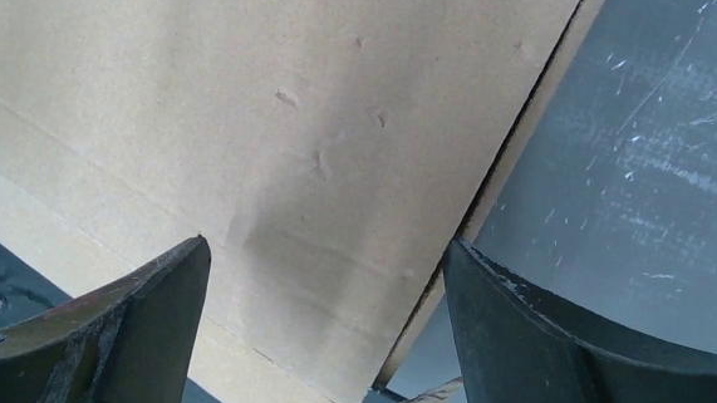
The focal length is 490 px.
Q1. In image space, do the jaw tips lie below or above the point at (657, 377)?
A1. above

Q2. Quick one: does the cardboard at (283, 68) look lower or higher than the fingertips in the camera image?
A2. higher

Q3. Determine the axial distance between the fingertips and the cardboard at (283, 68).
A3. approx. 4.2 cm

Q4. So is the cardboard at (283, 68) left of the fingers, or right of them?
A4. left

